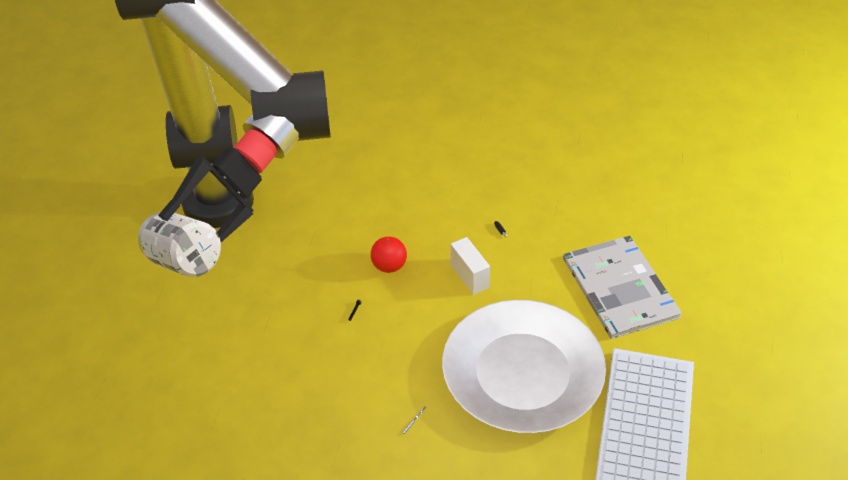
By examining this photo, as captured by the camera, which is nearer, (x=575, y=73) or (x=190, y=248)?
(x=190, y=248)

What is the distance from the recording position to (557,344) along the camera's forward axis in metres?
1.68

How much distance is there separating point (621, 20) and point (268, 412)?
125.6cm

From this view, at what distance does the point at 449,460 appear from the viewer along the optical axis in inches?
60.77

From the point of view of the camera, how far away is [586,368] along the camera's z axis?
1.64 metres

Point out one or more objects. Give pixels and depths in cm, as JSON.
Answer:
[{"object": "box", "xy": [470, 265], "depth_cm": 173.5}, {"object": "plate", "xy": [524, 366], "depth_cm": 165.5}]

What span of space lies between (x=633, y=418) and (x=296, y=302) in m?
0.60

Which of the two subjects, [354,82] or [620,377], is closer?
[620,377]

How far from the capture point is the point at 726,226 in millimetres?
1865

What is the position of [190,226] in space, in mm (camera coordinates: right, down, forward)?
(-326, -19, 1414)

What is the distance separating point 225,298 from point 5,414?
397mm

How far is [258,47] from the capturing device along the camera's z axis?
1505 millimetres

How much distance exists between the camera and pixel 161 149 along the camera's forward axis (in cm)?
203.9

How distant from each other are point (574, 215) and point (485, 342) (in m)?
0.35

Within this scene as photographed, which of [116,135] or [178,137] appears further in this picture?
[116,135]

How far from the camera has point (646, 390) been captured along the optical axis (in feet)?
5.26

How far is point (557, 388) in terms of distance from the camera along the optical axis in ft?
5.33

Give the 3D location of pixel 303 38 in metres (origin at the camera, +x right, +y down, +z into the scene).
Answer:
(-0.272, -0.455, 2.286)
